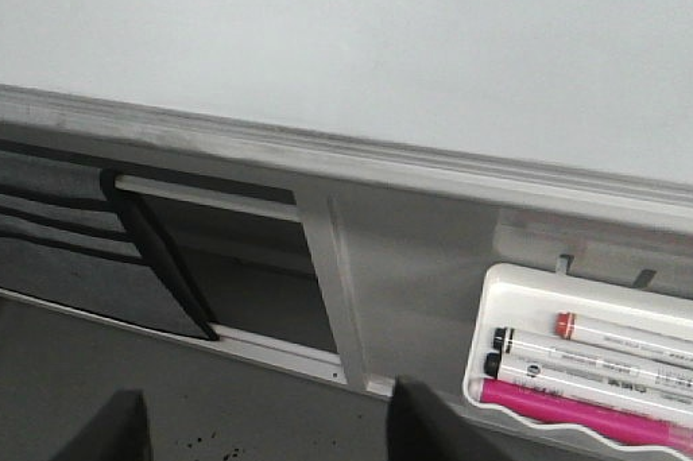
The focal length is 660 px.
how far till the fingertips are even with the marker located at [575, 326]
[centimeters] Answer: 22.8 cm more.
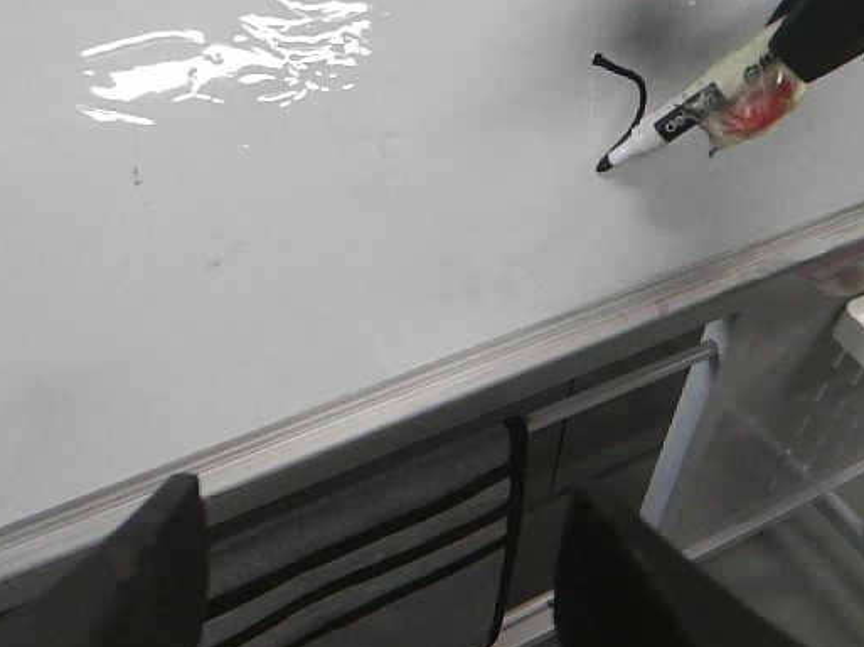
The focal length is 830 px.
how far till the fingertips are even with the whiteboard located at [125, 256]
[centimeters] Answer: 18.2 cm more.
